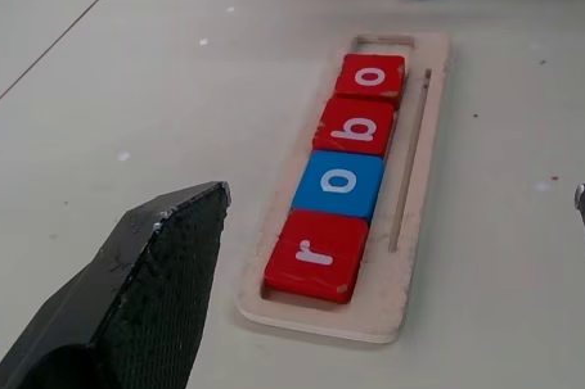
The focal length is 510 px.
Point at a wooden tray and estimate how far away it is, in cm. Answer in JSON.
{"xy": [370, 317], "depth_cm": 16.3}
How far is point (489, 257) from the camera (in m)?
0.177
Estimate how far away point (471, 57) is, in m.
0.255
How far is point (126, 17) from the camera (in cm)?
30.9
